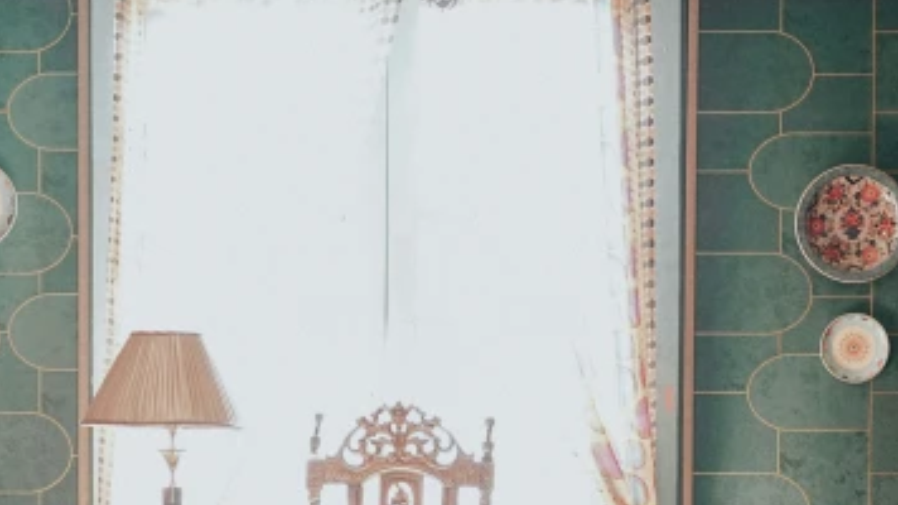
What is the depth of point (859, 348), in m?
7.152
